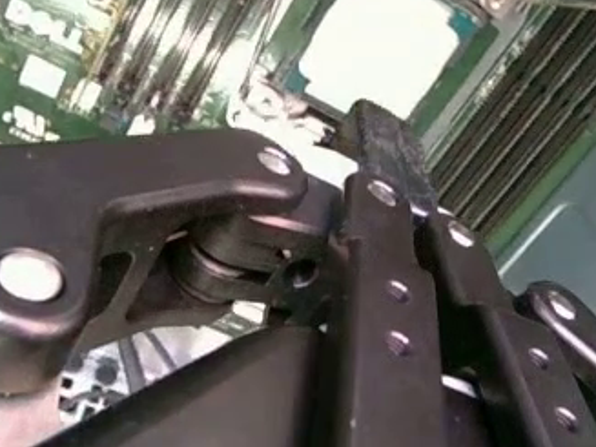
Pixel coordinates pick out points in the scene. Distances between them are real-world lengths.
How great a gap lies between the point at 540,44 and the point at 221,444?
213mm

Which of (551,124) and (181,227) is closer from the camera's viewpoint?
(181,227)

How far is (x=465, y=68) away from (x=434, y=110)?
0.060 feet

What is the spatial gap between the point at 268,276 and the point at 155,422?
49 mm

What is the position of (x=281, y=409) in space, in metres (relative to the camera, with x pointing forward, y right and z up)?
(0.075, -0.002, -0.019)

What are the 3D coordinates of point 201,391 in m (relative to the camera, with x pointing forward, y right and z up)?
(0.073, -0.010, -0.017)

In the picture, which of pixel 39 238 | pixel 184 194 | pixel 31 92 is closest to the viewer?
pixel 39 238

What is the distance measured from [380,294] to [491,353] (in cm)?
1.8

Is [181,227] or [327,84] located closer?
[181,227]

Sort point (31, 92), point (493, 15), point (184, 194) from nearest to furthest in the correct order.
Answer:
point (184, 194)
point (493, 15)
point (31, 92)

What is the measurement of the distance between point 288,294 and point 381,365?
1.51 inches

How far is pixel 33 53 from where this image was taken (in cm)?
24.8

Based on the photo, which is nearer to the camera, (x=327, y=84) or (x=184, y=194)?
(x=184, y=194)

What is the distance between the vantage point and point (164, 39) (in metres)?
0.24

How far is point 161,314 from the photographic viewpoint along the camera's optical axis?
0.11 meters

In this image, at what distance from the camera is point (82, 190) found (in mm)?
86

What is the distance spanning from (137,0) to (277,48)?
4.8 cm

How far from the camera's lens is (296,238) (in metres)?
0.11

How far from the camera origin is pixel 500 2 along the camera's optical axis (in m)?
0.23

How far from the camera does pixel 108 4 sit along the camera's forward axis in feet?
0.78

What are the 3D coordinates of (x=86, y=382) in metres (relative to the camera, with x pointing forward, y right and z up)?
(0.323, -0.093, -0.069)

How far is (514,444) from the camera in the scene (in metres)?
0.08

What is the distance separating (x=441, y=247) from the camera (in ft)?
0.40
